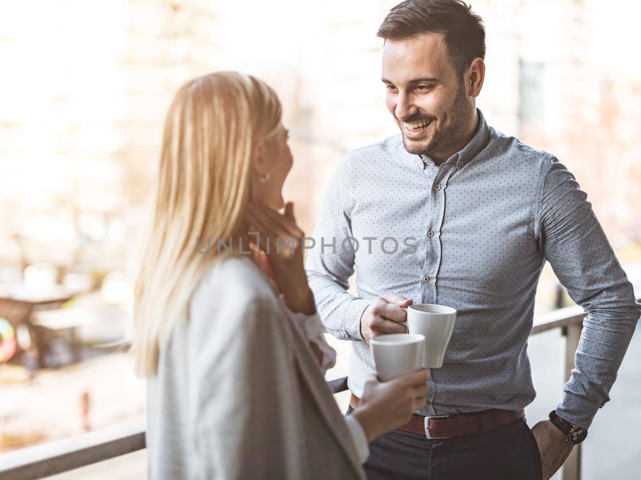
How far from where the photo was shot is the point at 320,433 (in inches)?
28.9

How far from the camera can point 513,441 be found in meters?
1.17

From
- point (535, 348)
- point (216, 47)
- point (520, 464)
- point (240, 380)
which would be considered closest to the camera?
point (240, 380)

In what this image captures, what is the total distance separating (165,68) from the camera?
455 centimetres

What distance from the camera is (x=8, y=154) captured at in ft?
15.0

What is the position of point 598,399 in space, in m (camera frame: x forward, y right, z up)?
(1.25, 0.54, -0.31)

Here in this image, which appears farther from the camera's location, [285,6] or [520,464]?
[285,6]

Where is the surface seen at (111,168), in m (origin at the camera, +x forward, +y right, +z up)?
(4.45, -1.46, 0.50)

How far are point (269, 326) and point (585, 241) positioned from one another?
2.42 ft

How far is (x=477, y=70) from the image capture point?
1.25 meters

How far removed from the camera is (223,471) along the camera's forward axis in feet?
2.12

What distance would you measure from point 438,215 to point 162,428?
2.28 ft

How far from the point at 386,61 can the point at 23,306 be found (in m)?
3.97

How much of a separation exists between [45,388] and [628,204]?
5.98 meters

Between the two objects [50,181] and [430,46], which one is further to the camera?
[50,181]

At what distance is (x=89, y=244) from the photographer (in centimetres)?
460

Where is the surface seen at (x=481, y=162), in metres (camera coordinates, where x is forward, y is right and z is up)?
(1.23, 0.31, 0.15)

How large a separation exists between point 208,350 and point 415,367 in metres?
0.30

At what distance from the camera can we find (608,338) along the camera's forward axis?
4.02 feet

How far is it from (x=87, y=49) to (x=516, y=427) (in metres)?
4.29

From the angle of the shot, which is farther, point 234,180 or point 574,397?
point 574,397

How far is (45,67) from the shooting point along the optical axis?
15.2ft

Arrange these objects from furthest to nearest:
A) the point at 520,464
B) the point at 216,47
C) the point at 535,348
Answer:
the point at 216,47 → the point at 535,348 → the point at 520,464
